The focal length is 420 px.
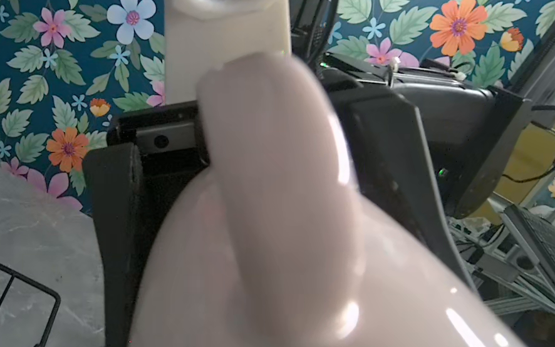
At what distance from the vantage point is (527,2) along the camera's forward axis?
2.705ft

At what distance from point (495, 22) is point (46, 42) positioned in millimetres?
767

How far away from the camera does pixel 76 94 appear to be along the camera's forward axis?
27.94 inches

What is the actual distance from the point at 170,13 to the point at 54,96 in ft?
2.25

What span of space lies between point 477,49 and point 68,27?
0.70 metres

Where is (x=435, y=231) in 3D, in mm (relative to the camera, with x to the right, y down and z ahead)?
(39, 14, 133)

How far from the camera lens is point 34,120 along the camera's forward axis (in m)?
0.71

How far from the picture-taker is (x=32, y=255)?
21.64 inches

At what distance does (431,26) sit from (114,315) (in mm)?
797

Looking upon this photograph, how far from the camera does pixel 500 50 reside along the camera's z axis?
84.4cm

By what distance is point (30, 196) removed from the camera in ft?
2.14

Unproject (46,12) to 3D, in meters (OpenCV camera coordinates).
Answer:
(-0.403, -0.268, 0.649)

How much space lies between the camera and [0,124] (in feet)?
2.28

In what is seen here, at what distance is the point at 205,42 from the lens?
0.470 ft

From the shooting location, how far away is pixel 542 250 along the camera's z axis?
830 mm

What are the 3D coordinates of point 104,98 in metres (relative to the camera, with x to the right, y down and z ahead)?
(-0.319, -0.128, 0.723)

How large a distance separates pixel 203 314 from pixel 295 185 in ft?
0.08
